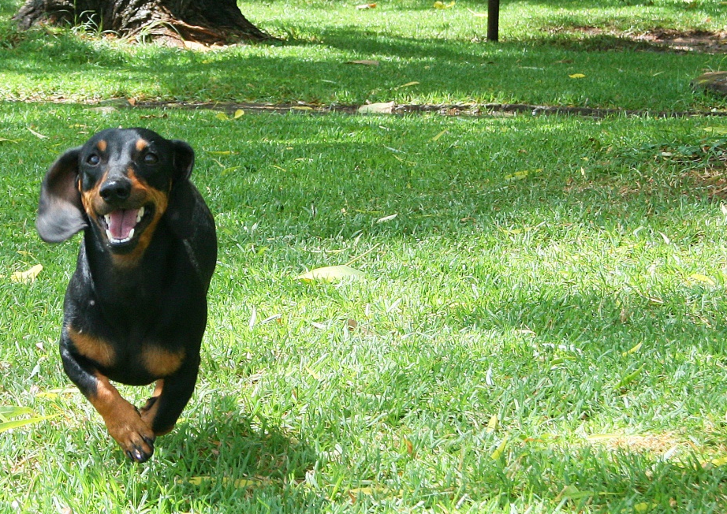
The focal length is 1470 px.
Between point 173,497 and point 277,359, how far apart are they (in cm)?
82

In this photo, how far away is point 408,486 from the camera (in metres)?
2.89

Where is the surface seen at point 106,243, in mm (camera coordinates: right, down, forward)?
(-499, -25, 2825)

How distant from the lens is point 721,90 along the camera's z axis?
7361 millimetres

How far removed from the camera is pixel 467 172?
5.62 m

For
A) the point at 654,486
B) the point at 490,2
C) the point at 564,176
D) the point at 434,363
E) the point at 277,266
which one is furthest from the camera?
the point at 490,2

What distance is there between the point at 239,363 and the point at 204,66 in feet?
16.0

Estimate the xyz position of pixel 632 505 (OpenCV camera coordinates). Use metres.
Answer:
(0.49, 0.45, 2.77)

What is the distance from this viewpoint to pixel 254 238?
472 centimetres

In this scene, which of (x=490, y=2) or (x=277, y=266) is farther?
(x=490, y=2)

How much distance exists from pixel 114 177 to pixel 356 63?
19.6 ft

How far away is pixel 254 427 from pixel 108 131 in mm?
765

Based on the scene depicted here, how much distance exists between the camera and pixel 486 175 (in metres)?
5.59

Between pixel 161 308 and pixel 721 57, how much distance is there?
720 cm

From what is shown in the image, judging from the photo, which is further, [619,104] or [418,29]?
[418,29]

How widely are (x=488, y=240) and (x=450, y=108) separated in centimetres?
292

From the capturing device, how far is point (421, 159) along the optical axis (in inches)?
232

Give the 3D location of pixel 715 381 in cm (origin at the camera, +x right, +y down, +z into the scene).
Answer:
(79, 28, 341)

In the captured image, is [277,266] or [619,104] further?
[619,104]

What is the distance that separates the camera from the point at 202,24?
360 inches

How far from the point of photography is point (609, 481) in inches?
114

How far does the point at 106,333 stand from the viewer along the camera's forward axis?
2.89 meters

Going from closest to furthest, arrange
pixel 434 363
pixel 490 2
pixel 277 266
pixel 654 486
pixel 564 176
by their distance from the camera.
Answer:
pixel 654 486 < pixel 434 363 < pixel 277 266 < pixel 564 176 < pixel 490 2
